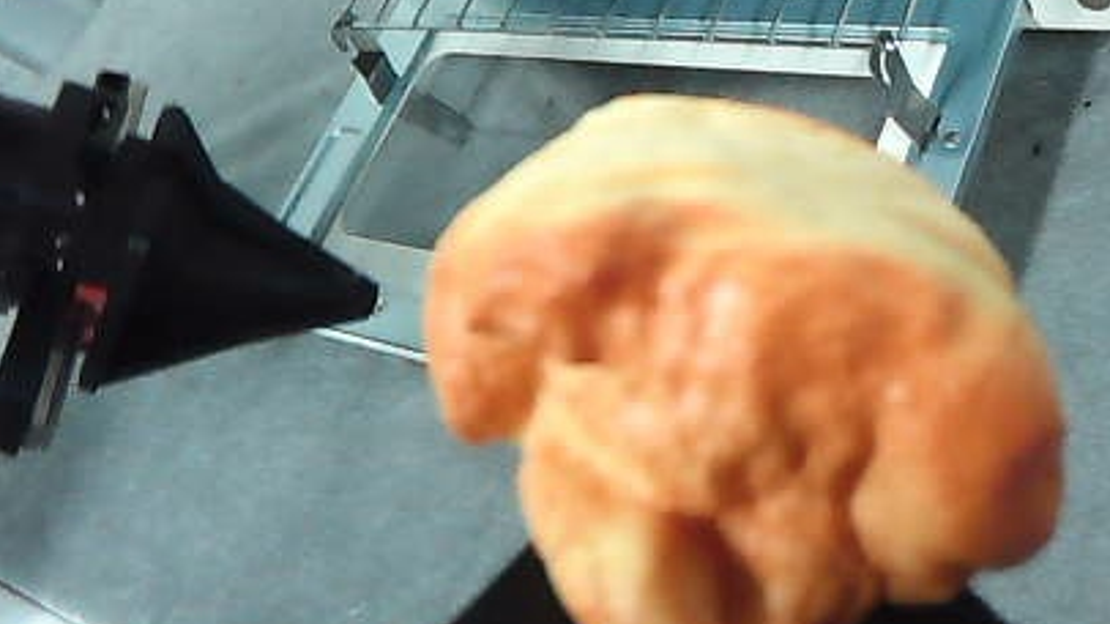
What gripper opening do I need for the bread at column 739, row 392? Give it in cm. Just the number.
4.3
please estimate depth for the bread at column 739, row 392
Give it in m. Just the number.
0.078
